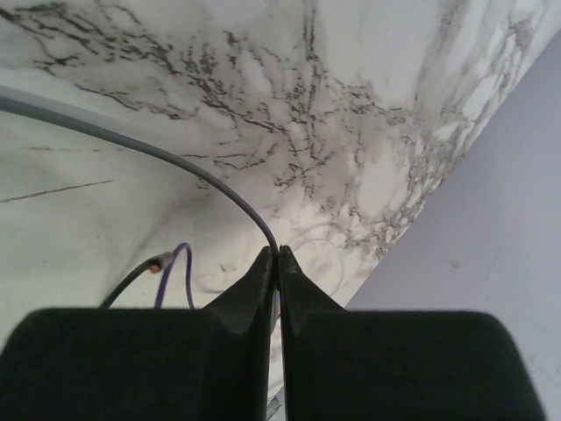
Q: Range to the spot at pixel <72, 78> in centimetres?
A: Approximately 7.5 cm.
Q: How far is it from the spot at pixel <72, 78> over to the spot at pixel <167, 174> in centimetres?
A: Approximately 3.9 cm.
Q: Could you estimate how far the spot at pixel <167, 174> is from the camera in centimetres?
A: Approximately 10.8 cm.
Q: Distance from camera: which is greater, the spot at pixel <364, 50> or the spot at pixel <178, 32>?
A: The spot at pixel <364, 50>.
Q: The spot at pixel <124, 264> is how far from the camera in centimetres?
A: Approximately 11.9 cm.
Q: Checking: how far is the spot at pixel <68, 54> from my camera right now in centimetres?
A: Approximately 7.2 cm.
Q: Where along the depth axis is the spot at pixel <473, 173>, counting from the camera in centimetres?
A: Approximately 41.1 cm.
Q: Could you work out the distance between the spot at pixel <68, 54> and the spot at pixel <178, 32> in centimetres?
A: Approximately 2.6 cm.
